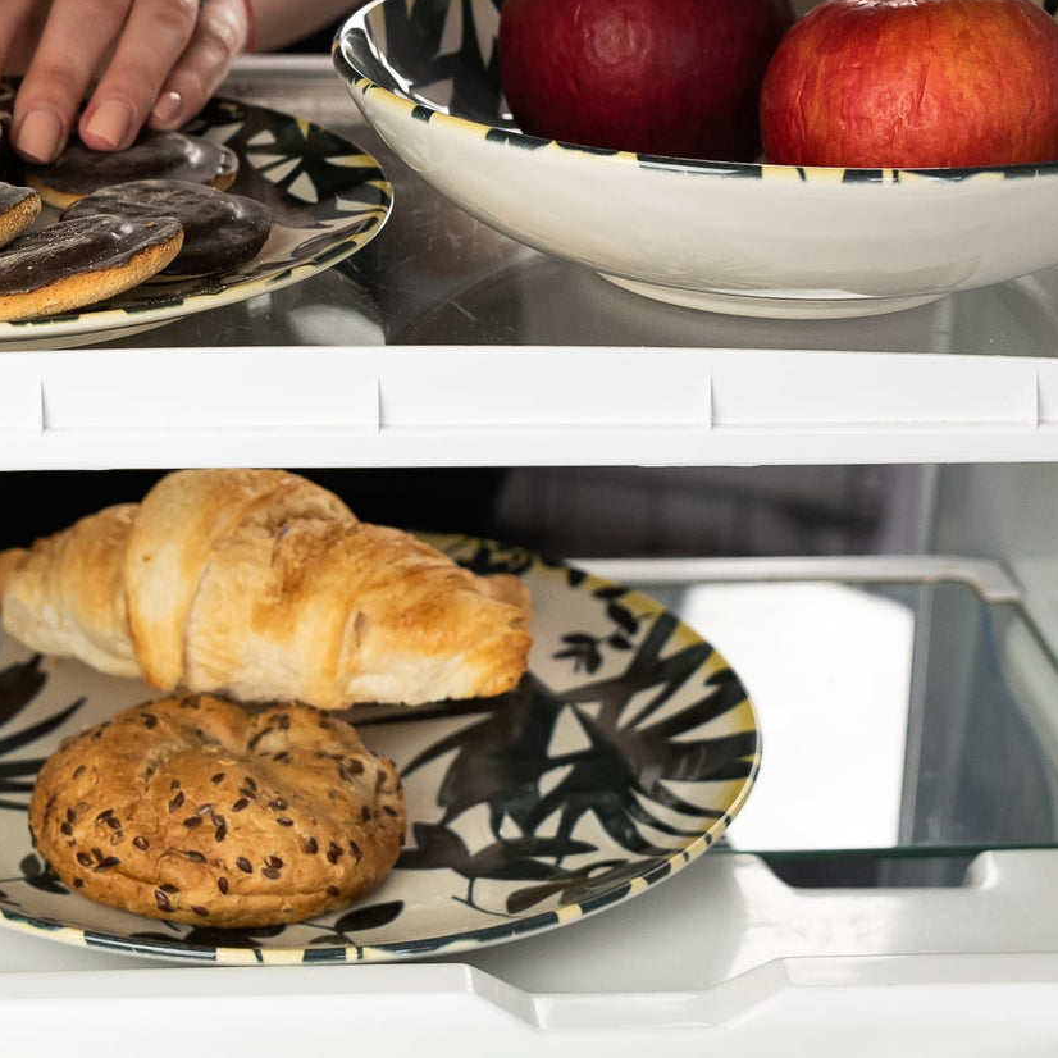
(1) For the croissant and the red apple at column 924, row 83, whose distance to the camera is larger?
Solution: The croissant.
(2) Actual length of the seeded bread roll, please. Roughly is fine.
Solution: 10 cm.
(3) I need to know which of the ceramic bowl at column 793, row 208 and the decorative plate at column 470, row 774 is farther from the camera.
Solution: The decorative plate.
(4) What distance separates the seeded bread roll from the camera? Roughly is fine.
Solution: 75 cm.
